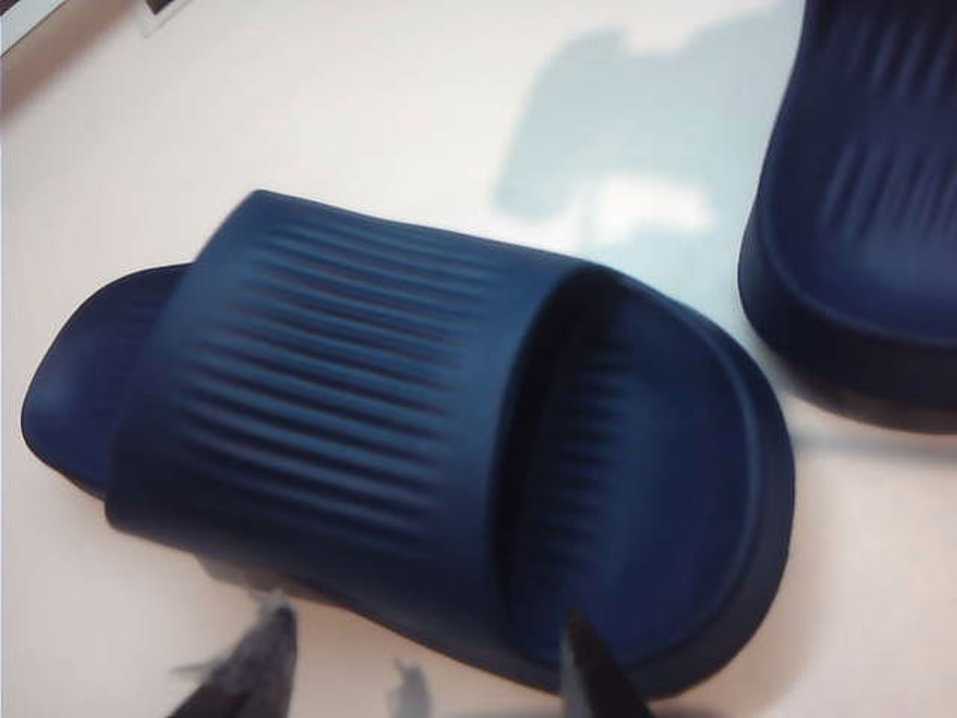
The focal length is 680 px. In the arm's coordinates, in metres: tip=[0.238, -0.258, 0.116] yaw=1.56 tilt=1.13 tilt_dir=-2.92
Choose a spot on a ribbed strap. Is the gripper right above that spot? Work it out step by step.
Ribbed strap: at (314, 422)
Where the gripper would land: (600, 705)
Error right in the picture ~ -0.044 m
Error up in the picture ~ 0.051 m
Picture right, in the arm's axes = (cos(yaw), sin(yaw)) = (cos(1.56), sin(1.56)) = (0.011, 1.000)
Picture up, in the arm's axes = (-sin(yaw), cos(yaw)) = (-1.000, 0.011)
Move = error right * picture right + error up * picture up = -0.044 * (0.011, 1.000) + 0.051 * (-1.000, 0.011) = (-0.051, -0.043) m
Goal = tip + move = (0.238, -0.258) + (-0.051, -0.043) = (0.187, -0.301) m
Length of the move = sqrt((-0.051)**2 + (-0.043)**2) = 0.067 m
Lined up (within 0.02 m)? 0.067 >= 0.02, so no
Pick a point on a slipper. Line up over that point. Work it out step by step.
Slipper: at (476, 437)
Where the gripper would land: (600, 705)
Error right in the picture ~ -0.007 m
Error up in the picture ~ 0.044 m
Picture right, in the arm's axes = (cos(yaw), sin(yaw)) = (cos(1.56), sin(1.56)) = (0.011, 1.000)
Picture up, in the arm's axes = (-sin(yaw), cos(yaw)) = (-1.000, 0.011)
Move = error right * picture right + error up * picture up = -0.007 * (0.011, 1.000) + 0.044 * (-1.000, 0.011) = (-0.044, -0.007) m
Goal = tip + move = (0.238, -0.258) + (-0.044, -0.007) = (0.194, -0.265) m
Length of the move = sqrt((-0.044)**2 + (-0.007)**2) = 0.045 m
Lined up already (within 0.02 m)? 0.045 >= 0.02, so no
